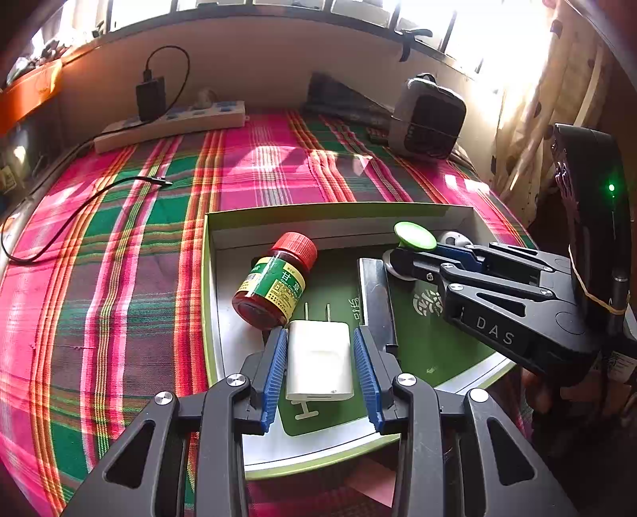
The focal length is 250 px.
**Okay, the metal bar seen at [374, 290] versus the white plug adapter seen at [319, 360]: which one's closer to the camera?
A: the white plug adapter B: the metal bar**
A: the white plug adapter

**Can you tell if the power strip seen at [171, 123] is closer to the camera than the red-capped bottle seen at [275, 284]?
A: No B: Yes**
A: No

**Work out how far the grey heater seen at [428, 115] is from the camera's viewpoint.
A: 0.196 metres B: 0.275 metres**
B: 0.275 metres

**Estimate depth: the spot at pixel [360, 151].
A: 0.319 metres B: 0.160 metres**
A: 0.319 metres

